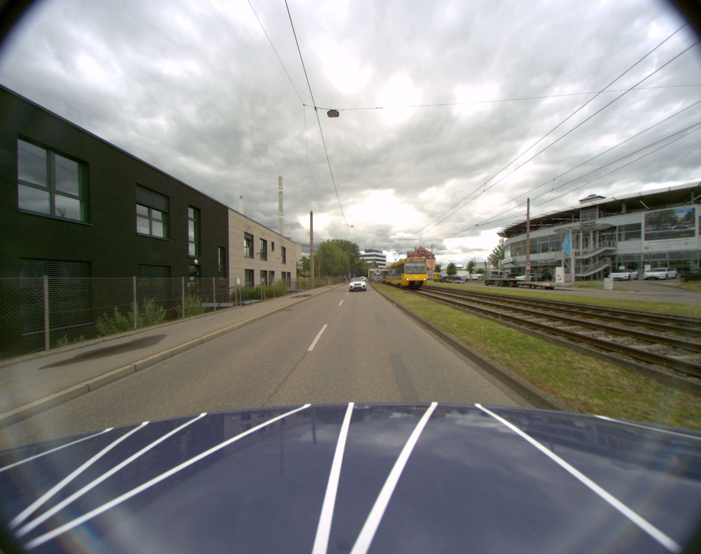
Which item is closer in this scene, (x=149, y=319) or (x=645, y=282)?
(x=149, y=319)

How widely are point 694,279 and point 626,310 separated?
2911 cm

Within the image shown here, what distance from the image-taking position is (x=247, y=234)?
912 inches

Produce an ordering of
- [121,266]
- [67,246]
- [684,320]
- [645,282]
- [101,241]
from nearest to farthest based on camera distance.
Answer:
[684,320] → [67,246] → [101,241] → [121,266] → [645,282]

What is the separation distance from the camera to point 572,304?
12.3m

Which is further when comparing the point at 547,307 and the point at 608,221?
the point at 608,221

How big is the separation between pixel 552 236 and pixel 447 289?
3305cm

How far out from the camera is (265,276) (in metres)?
27.9

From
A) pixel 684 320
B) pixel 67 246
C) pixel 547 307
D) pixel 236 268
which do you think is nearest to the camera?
pixel 684 320

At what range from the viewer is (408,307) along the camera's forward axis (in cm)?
1175

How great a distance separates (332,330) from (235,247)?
1635 centimetres

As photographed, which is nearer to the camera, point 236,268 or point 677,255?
point 236,268

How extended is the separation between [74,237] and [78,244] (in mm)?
231

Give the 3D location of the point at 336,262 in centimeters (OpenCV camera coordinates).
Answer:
(-374, -402, 5787)

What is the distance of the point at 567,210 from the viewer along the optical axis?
42.3 m

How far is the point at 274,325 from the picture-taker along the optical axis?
938cm

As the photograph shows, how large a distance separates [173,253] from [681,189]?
58.8 metres

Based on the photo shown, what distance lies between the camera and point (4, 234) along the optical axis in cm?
724

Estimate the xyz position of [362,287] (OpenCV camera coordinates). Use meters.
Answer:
(1.20, 0.93, 27.90)

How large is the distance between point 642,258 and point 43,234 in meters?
58.4

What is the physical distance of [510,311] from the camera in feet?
34.8

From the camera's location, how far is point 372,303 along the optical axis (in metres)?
15.3

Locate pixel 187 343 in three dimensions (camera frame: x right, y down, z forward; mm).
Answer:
(-4410, 1698, 6603)
